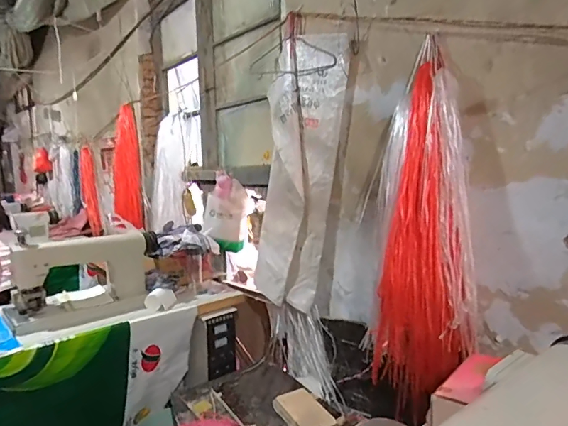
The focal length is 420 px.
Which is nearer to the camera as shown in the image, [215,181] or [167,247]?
[167,247]

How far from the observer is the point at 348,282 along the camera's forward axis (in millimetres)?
1433

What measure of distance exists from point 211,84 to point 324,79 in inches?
33.09

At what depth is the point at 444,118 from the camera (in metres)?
1.084

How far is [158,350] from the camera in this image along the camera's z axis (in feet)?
4.965

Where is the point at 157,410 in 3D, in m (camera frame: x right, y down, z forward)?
(-0.472, 0.738, 1.560)

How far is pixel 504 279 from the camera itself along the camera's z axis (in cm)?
102.3

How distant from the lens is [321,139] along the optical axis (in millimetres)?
1442

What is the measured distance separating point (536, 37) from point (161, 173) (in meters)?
1.898

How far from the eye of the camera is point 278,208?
1.609 meters

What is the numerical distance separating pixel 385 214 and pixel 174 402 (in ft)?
3.326

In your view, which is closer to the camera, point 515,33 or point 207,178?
point 515,33

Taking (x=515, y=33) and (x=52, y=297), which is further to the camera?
(x=52, y=297)

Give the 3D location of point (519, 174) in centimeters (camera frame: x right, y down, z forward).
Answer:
(57.9, -9.5, 102.5)

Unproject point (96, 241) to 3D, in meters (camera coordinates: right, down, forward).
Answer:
(-0.688, 0.103, 1.533)

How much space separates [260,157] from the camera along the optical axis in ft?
6.105

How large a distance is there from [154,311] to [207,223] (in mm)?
595

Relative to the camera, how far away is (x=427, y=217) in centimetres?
108.0

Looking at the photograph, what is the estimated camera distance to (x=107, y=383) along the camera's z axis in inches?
55.75

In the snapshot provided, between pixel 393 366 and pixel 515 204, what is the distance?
519 millimetres

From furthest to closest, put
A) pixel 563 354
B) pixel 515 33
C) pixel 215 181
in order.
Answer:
1. pixel 215 181
2. pixel 515 33
3. pixel 563 354

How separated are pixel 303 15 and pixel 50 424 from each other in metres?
1.619

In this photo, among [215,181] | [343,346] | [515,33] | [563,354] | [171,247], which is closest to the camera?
[563,354]
